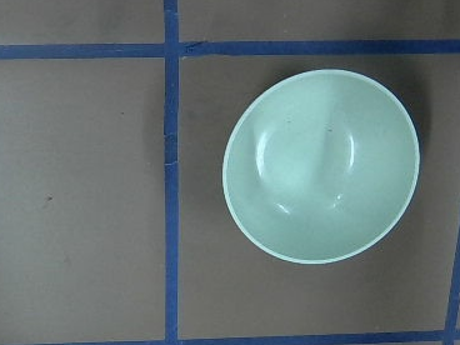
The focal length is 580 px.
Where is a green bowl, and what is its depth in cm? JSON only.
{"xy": [320, 168], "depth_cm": 44.7}
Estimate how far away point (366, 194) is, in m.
0.431
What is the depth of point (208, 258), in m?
0.466
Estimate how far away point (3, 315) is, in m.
0.470
